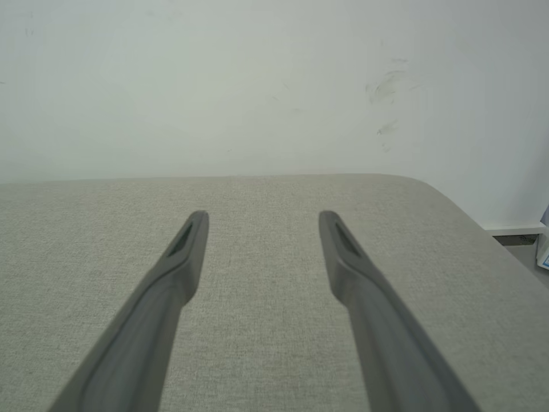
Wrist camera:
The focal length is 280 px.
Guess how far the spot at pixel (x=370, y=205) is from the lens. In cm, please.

38.3 centimetres

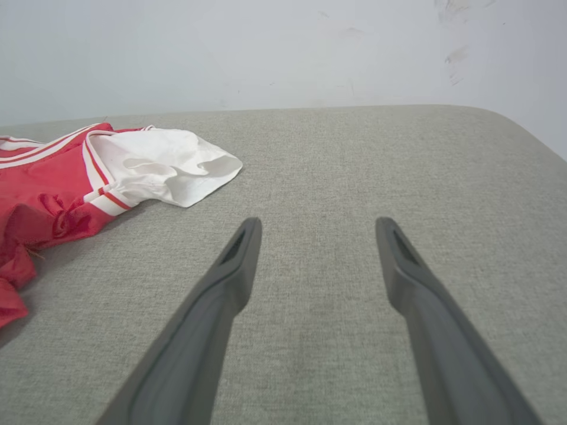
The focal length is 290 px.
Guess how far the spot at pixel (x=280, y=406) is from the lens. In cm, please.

13.4 centimetres

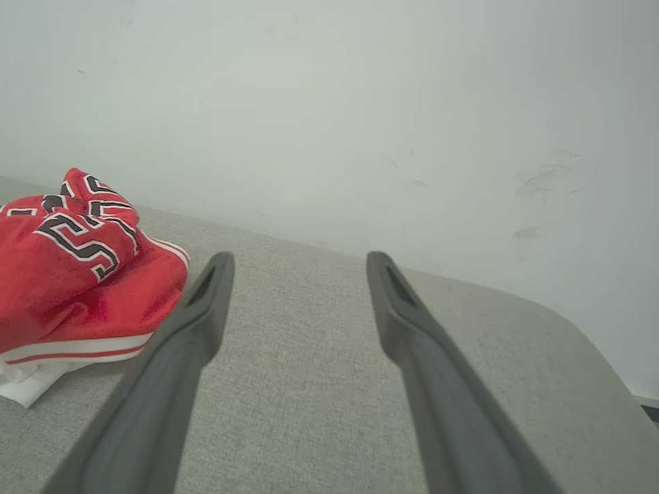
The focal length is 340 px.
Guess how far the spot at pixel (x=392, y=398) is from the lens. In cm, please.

25.4 centimetres

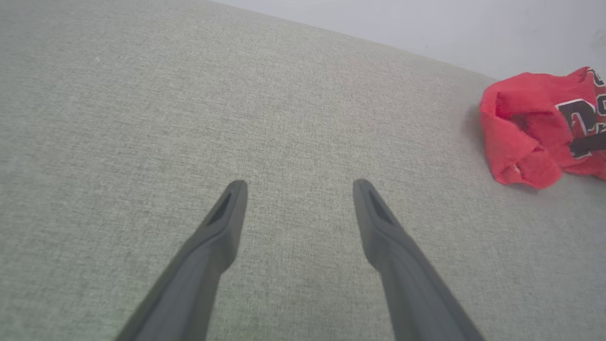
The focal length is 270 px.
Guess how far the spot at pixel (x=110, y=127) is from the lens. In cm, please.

17.1 centimetres

